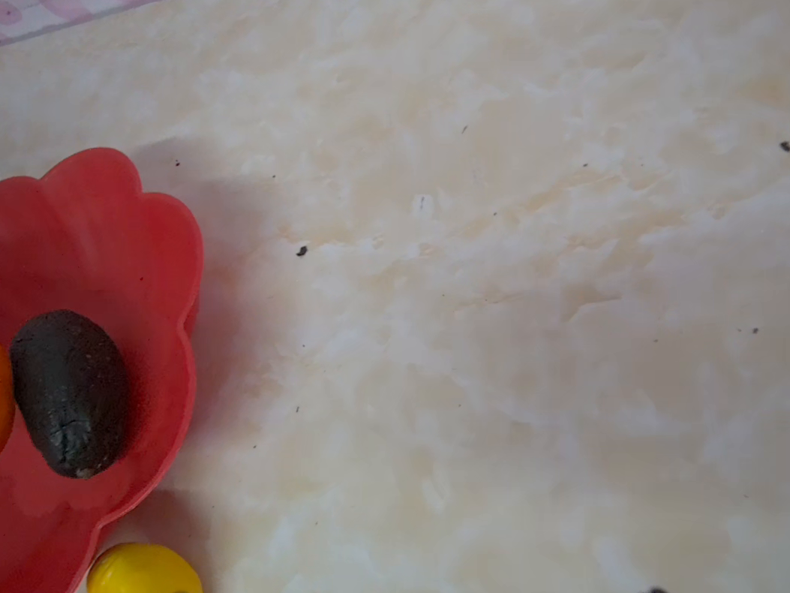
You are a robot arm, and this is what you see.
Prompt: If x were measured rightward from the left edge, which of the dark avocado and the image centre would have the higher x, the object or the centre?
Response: The centre.

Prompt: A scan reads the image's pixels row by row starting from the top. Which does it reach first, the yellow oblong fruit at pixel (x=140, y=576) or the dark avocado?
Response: The dark avocado.

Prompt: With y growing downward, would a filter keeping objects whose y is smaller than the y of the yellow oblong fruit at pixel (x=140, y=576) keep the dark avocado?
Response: Yes.

